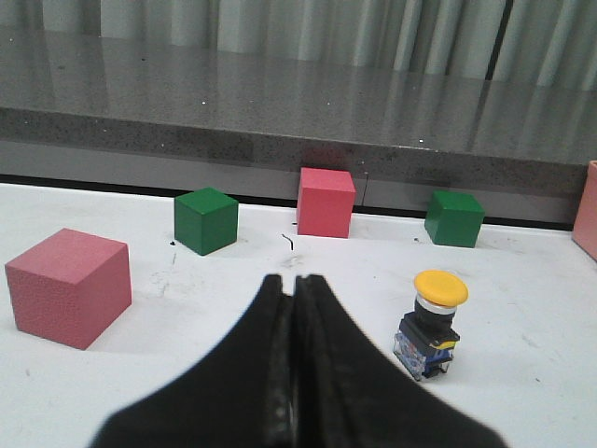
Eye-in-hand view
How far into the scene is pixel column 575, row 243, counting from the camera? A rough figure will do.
Around 58 cm.
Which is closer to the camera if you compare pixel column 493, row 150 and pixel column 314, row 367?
Pixel column 314, row 367.
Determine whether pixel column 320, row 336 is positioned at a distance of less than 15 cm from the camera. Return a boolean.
True
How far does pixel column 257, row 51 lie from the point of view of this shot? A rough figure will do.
Around 115 cm.
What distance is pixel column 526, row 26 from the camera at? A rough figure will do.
Around 111 cm.
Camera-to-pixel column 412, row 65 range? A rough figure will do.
Around 117 cm.
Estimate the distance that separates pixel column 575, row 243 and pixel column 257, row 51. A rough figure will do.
Around 85 cm.
